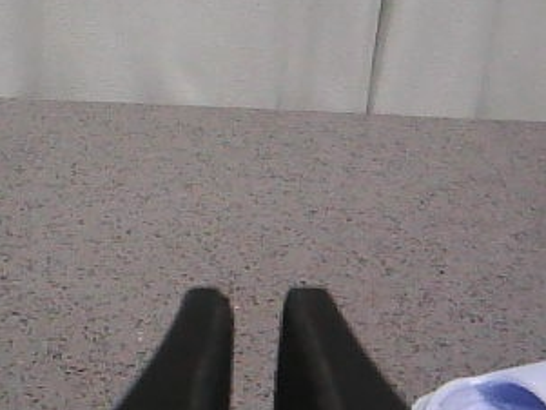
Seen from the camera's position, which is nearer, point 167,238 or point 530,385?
point 530,385

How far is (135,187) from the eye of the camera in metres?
0.518

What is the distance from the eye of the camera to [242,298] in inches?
17.13

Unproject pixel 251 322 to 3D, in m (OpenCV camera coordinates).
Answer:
(-0.010, 0.053, 0.420)

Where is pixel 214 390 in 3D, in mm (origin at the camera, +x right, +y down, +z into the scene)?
(-6, 18, 89)

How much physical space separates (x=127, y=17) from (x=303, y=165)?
0.168 metres

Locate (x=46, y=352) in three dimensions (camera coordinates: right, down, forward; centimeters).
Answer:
(-9.4, 6.0, 38.0)

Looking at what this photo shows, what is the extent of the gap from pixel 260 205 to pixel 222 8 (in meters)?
0.172

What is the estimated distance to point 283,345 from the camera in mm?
109

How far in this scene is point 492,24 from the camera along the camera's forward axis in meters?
0.675

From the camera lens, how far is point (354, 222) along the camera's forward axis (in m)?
0.519

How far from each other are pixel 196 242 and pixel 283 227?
0.177ft

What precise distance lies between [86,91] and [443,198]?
0.263 metres

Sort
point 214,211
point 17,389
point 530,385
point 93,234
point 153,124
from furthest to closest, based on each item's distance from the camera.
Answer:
point 153,124 → point 214,211 → point 93,234 → point 17,389 → point 530,385

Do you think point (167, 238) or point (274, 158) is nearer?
point (167, 238)

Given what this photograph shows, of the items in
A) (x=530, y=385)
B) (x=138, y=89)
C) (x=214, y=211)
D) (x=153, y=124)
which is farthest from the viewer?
(x=138, y=89)

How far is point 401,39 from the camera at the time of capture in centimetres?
66.1

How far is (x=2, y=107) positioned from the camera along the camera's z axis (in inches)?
23.21

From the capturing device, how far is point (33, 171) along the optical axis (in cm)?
51.7

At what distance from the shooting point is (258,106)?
2.164 ft

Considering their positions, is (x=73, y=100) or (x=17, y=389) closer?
(x=17, y=389)

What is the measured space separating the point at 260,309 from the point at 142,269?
6.2 centimetres

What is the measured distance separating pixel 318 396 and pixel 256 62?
0.569 meters
